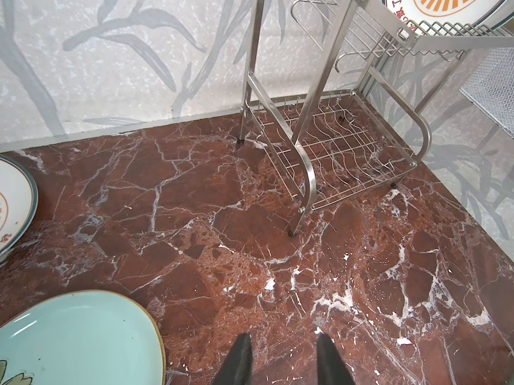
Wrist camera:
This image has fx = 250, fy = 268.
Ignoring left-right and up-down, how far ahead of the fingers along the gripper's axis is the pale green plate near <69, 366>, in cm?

11.0 centimetres

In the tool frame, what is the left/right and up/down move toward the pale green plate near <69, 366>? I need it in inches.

left by 9.8 inches / down by 7.4 inches

